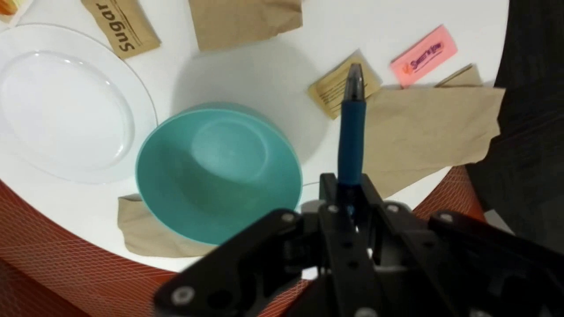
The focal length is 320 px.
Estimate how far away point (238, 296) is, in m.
0.086
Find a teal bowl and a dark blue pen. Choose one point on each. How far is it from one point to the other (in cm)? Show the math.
Teal bowl: at (218, 172), depth ≈ 38.7 cm
Dark blue pen: at (353, 106), depth ≈ 14.7 cm
Difference in the image plane ≈ 11.8 cm
Depth difference = 38.7 − 14.7 = 24.0 cm
Distance = √(difference in the image plane² + depth difference²) = √(11.8² + 24.0²) = 26.7 cm
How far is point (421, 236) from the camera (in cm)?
10.2
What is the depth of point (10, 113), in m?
0.349
